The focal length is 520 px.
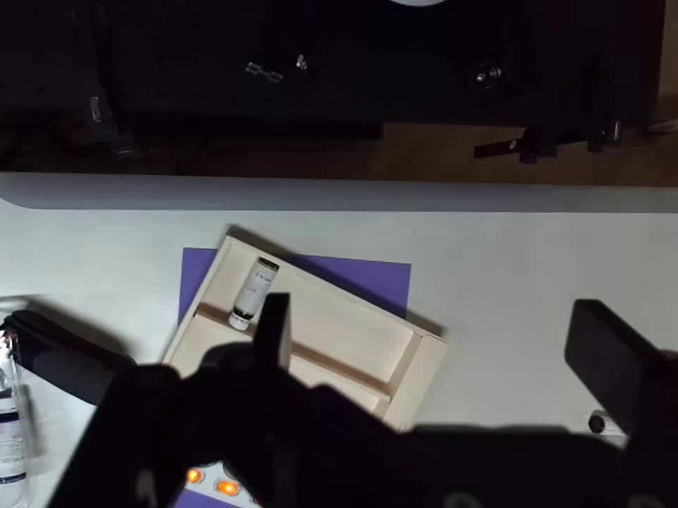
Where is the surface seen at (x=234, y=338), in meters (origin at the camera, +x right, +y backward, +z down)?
(-0.112, -0.553, 0.090)

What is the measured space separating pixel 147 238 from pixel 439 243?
0.32m

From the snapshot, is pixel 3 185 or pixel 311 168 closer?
pixel 3 185

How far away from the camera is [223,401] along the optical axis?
11.0 cm

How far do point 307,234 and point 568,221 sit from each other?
333mm

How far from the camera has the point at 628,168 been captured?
150.1 centimetres

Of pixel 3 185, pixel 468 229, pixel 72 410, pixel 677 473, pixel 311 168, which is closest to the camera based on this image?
pixel 677 473

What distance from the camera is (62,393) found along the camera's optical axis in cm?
51.9

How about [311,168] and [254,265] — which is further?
[311,168]

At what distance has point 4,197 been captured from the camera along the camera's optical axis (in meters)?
0.49

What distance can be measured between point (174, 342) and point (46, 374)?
119 millimetres

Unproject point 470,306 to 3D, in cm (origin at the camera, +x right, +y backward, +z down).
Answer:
(16.0, -63.1, 6.4)

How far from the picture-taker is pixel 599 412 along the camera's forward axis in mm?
702

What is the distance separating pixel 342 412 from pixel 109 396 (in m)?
0.05

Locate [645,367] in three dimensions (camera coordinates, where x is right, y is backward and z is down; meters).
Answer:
(0.074, -0.125, 0.027)

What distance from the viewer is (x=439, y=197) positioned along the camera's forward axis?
1.981ft

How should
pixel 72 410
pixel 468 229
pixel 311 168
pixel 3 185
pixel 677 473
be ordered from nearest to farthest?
pixel 677 473 → pixel 3 185 → pixel 72 410 → pixel 468 229 → pixel 311 168

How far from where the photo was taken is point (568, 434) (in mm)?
98

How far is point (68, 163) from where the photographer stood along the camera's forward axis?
4.028ft

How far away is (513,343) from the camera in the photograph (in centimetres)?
65.3

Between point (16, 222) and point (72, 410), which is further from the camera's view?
point (72, 410)

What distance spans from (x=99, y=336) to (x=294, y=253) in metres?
0.22

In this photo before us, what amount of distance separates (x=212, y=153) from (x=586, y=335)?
1.22 metres
